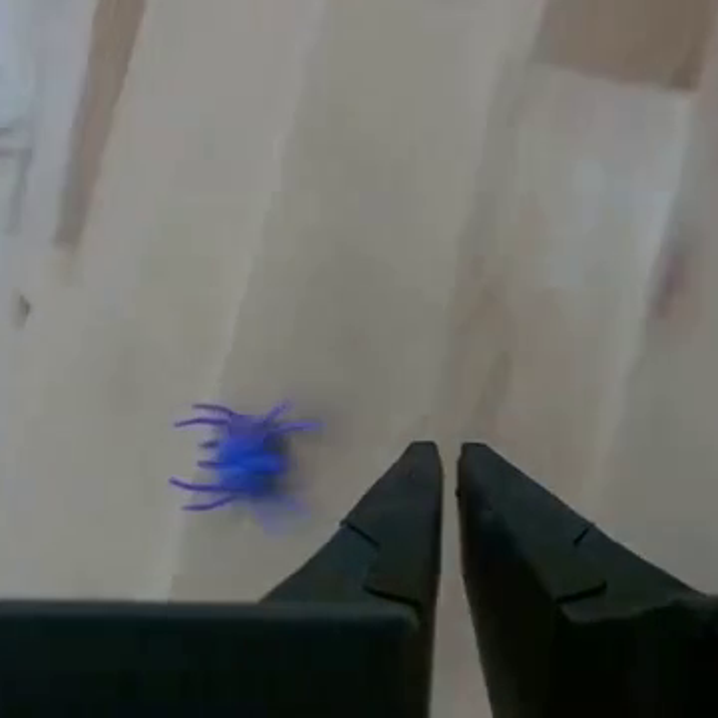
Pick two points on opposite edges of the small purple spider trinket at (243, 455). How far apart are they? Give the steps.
True size ≈ 2.0 cm
Endpoints: (243, 416), (245, 500)
Size in the image = √((245 − 243)² + (500 − 416)²) = 84 px
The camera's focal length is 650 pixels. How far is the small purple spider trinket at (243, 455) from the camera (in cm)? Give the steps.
Distance = focal length × true size / size in the image = 650 × 2.0 / 84 = 15.5 cm
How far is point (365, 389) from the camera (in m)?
0.150
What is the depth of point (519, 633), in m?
0.070
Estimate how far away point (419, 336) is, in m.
0.149
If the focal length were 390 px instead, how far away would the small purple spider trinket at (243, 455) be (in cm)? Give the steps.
Distance = focal length × true size / size in the image = 390 × 2.0 / 84 = 9.3 cm
